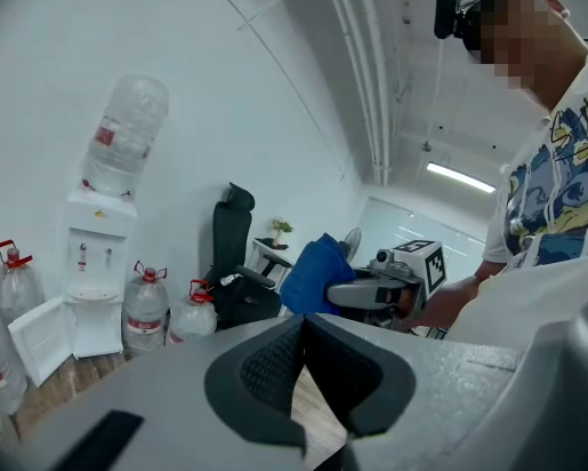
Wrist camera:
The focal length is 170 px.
Depth to pixel (339,145), please. 247 cm
Give the range difference of pixel (440,214) relative to pixel (202,278). 188 cm
Tell me the distance from the viewpoint to pixel (417,151). 316 cm
What's farther from the viewpoint: pixel (212,276) or pixel (328,302)? pixel (212,276)
So how far away from us is pixel (243,279) in this picture? 95 cm
